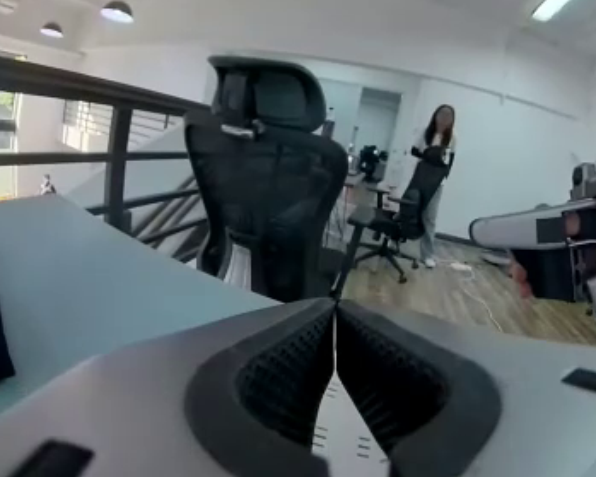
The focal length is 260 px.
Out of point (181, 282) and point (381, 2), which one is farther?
point (381, 2)

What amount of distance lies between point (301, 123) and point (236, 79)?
182 mm

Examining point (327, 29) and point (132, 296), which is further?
point (327, 29)

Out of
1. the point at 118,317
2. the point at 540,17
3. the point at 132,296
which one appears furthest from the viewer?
the point at 540,17

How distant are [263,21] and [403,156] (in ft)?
10.71

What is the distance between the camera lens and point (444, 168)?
1844 millimetres

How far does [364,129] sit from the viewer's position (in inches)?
183.97

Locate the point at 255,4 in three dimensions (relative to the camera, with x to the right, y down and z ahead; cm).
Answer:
(-80.8, -362.3, 299.9)

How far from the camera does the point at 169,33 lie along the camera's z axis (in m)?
3.59

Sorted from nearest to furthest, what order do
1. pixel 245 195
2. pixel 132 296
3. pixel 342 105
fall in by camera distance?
pixel 132 296 → pixel 245 195 → pixel 342 105

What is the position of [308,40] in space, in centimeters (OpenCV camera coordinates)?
(8.4, -280.7, 296.6)

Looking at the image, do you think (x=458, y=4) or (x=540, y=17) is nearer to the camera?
(x=540, y=17)

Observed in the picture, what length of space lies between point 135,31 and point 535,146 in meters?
7.49

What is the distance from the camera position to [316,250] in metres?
0.79

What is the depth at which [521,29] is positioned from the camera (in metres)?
1.94

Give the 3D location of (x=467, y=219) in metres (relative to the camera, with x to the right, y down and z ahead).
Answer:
(2.325, -0.164, 3.134)

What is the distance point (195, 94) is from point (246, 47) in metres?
1.22

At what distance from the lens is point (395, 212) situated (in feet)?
6.93

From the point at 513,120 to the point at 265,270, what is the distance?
3.74 metres

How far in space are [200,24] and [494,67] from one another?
4783mm

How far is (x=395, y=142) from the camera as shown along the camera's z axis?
4.32 metres

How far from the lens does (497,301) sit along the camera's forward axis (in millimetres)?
1879

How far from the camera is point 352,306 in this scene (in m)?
0.11
